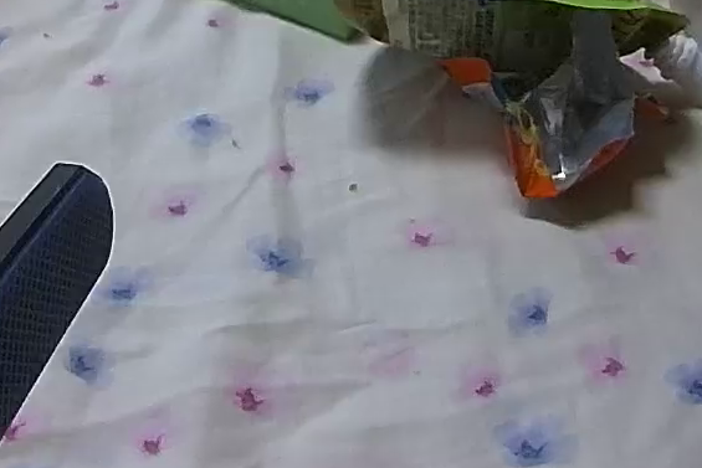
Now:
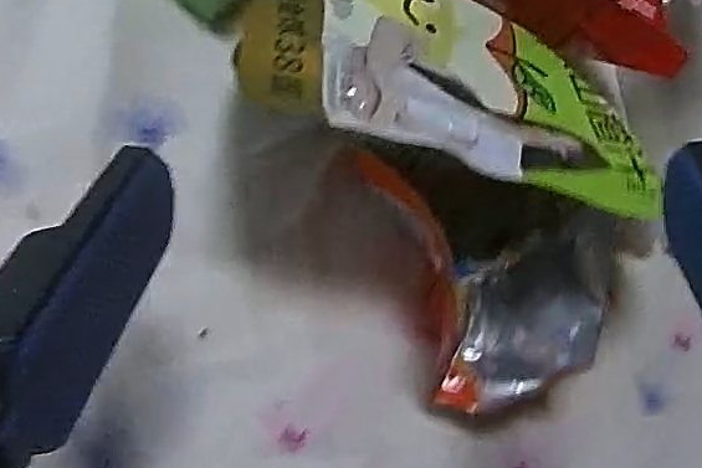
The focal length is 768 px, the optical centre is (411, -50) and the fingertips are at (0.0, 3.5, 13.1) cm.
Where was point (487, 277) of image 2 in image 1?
[531, 98]
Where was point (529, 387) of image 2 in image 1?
[587, 171]
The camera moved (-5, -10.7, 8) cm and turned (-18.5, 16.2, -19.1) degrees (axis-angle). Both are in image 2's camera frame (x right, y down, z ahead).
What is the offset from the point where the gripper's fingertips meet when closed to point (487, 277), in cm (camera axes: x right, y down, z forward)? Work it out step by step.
Match in image 1: (531, 98)
Lens distortion: large, but it mostly cancels out here
Without the rotation = (531, 98) rotated by (18.5, -16.2, 19.1) degrees = (301, -155)
Disparity in y = -155 - 277 = -432 px
Pixels from centre = -155 - (-50) = -105 px
Depth = (focal length × move down - pixels from centre × move ahead) / disparity = (768 × (-10.7) - (-105) × 8) / (-432) = (-8217.6 - (-840)) / (-432) = -7377.6 / (-432) = 17.1 cm
Right of the camera ≈ 1.8 cm
Down from the camera ≈ 7.8 cm
Offset = (right, down, depth) - fingertips = (1.8, 7.8, 17.1) - (0.0, 3.5, 13.1) = (1.8, 4.3, 4.0) cm
If I closed now, would that point be between the fingertips? no
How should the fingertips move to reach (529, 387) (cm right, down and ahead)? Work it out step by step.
Match in image 1: (587, 171)
Lens distortion: too large to triangulate
Depth ≈ 15.6 cm
Right of the camera ≈ 2.8 cm
Down from the camera ≈ 10.2 cm
Offset = (right, down, depth) - fingertips = (2.8, 10.2, 15.6) - (0.0, 3.5, 13.1) = (2.8, 6.7, 2.5) cm
If I closed now, would that point be between the fingertips? no
